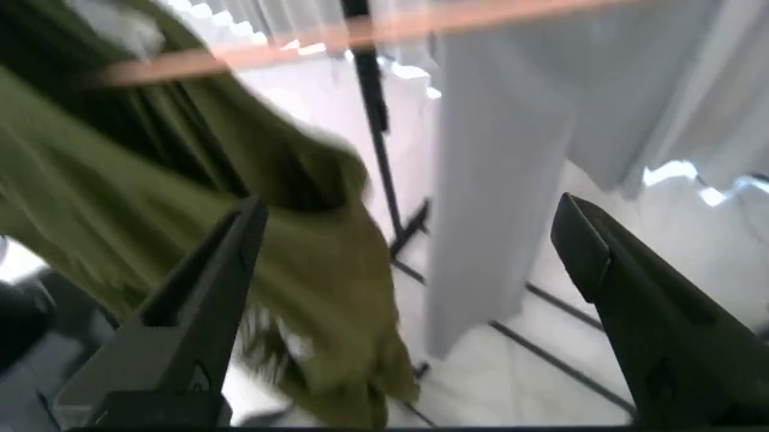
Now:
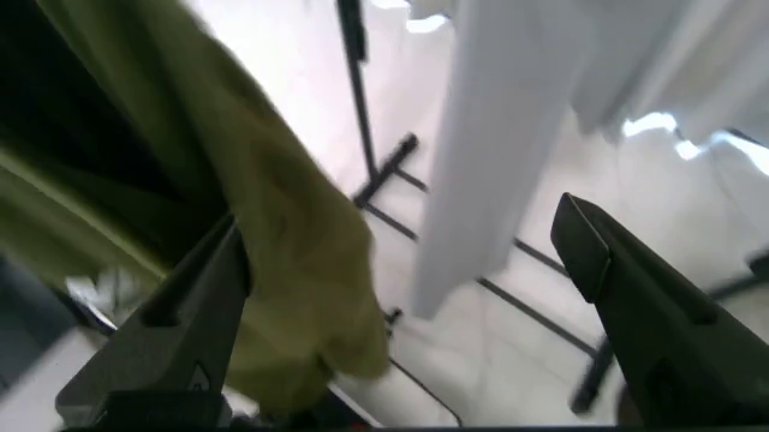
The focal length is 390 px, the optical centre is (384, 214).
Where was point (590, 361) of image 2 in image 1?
[629, 419]
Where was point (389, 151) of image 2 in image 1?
[413, 210]
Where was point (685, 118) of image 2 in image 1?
[704, 165]
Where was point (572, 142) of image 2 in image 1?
[592, 193]
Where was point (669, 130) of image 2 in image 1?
[691, 177]
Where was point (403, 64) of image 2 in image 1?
[424, 127]
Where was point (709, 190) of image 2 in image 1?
[739, 236]
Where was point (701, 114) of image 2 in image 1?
[720, 161]
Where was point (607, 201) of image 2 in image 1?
hidden
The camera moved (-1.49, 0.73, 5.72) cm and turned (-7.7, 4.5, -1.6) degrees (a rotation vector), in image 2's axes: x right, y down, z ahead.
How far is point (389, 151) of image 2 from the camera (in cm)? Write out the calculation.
Same point in image 1: (413, 210)
Lens distortion: small
Without the rotation = (413, 210) rotated by (7.7, -4.5, 1.6) degrees = (383, 158)
Parallax in y = 158 − 151 = 7 px, too small to triangulate
Depth ≈ 122.4 cm
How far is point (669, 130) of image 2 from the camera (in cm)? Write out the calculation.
Same point in image 1: (691, 177)
Lens distortion: small
Without the rotation = (691, 177) rotated by (7.7, -4.5, 1.6) degrees = (651, 135)
Parallax in x = 651 − 669 = -18 px
Pixels from centre = 651 − 384 = 267 px
Depth = (focal length × move right − pixels from centre × move ahead) ÷ parallax = (390 × (-1.49) − 267 × 5.72) ÷ (-18) = (-581.1 − 1527.24) ÷ (-18) = -2108.34 ÷ (-18) = 117.1 cm
